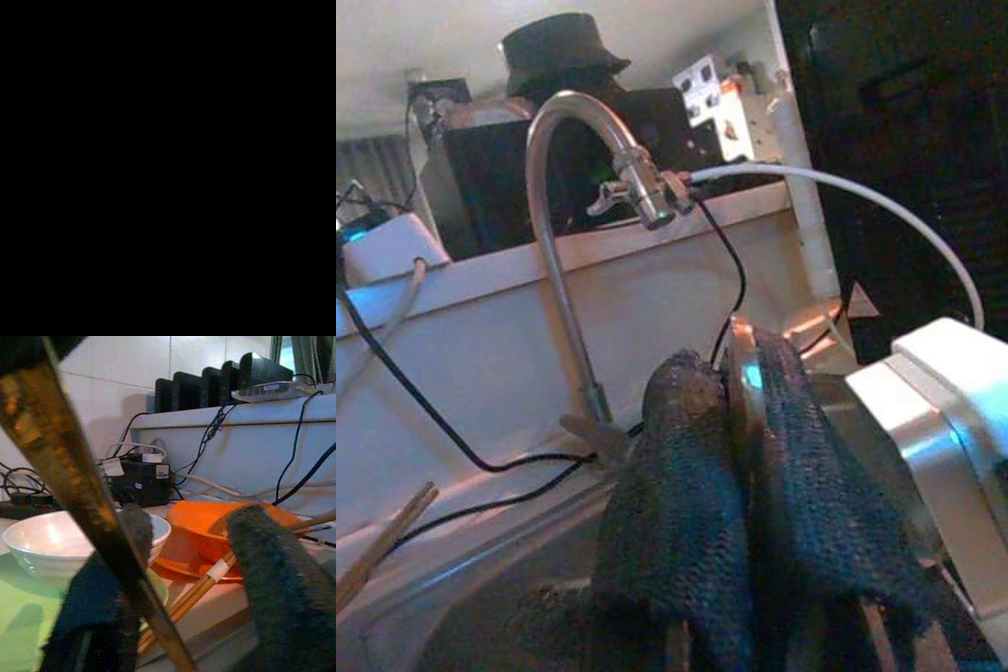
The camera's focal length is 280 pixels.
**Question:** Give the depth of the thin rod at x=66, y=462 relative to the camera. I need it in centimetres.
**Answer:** 5.1cm

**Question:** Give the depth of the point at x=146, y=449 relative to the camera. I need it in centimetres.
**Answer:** 77.3cm

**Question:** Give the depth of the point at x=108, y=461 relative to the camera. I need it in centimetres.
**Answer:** 67.7cm

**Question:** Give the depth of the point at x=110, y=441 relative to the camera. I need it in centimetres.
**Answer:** 80.6cm

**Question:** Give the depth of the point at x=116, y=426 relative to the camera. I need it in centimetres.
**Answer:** 80.7cm

